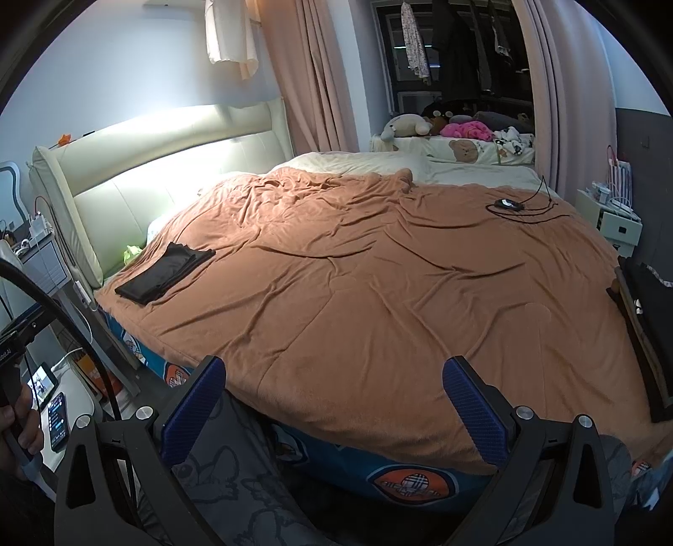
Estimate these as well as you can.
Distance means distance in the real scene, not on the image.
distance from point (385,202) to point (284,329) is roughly 51.7 cm
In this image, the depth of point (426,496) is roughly 27.7 cm.
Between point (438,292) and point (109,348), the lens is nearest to point (438,292).
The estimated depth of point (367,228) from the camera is 59.6 cm.
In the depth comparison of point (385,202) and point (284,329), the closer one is point (284,329).
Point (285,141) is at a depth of 166.8 cm.
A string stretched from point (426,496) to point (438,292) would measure 30.5 cm.
